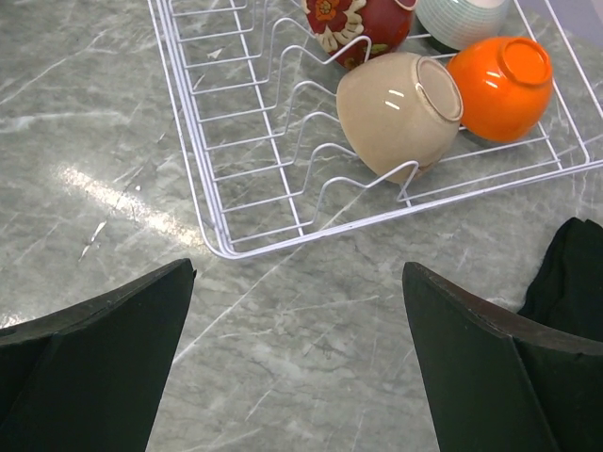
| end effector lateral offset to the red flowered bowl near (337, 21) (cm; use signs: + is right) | +3 |
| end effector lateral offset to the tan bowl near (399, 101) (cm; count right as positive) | +7 |
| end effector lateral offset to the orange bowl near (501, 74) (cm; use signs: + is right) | +19 |
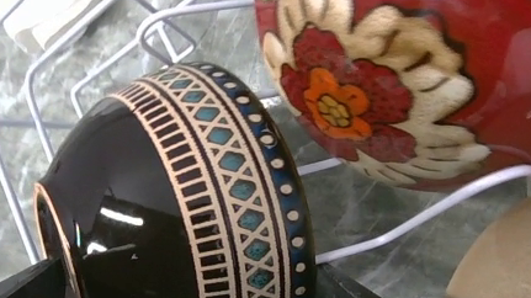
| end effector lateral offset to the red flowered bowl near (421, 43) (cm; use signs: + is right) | +5 |
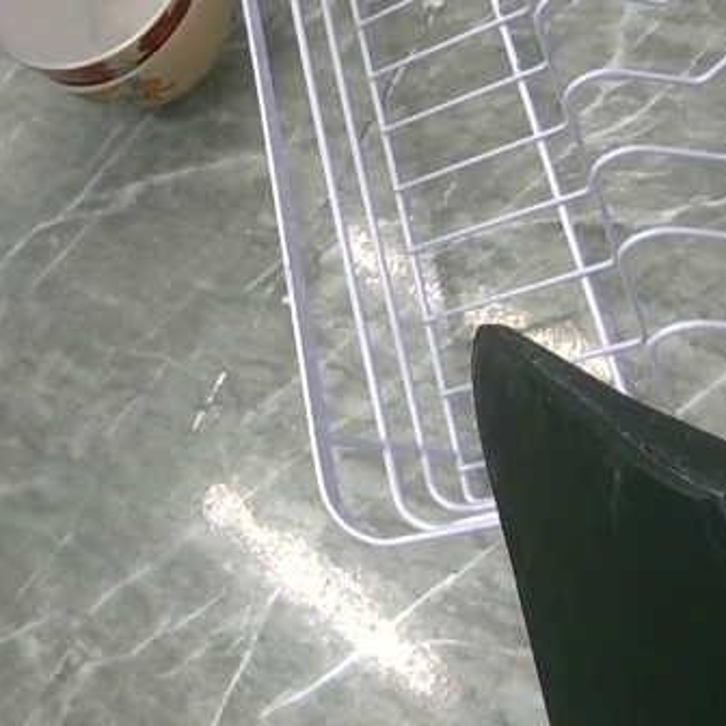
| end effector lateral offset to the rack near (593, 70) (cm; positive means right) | +15 |
